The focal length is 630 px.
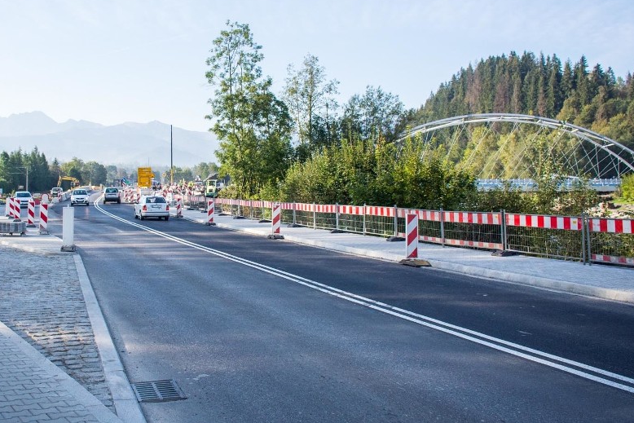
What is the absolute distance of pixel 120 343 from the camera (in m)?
7.47

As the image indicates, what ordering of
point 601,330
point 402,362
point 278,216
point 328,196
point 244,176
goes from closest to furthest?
point 402,362 → point 601,330 → point 278,216 → point 328,196 → point 244,176

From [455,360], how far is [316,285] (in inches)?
213

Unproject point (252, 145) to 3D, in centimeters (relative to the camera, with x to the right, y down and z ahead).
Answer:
(-444, -453, 4316)

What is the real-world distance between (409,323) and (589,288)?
14.0 feet

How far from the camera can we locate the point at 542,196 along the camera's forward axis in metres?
17.6

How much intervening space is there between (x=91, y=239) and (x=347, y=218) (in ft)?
31.6

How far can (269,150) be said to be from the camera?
4282 centimetres

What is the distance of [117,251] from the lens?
60.8 feet

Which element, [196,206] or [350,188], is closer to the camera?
[350,188]

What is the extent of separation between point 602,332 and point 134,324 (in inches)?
240

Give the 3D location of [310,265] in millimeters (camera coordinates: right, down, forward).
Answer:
(-168, 1303, 15292)

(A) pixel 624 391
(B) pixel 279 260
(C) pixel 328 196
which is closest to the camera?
(A) pixel 624 391

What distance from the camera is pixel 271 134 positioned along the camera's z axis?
150 feet

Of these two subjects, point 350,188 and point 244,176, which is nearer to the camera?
point 350,188

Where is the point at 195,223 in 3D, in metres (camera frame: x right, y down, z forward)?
(-6.69, 0.67, 34.79)

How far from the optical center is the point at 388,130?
7647cm

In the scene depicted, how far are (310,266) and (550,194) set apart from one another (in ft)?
24.0

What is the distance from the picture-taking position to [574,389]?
567 cm

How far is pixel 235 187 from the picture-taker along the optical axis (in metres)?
46.0

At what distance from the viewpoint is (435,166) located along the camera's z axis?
73.8 ft

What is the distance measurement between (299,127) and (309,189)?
3318 cm

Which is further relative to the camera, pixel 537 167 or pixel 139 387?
pixel 537 167
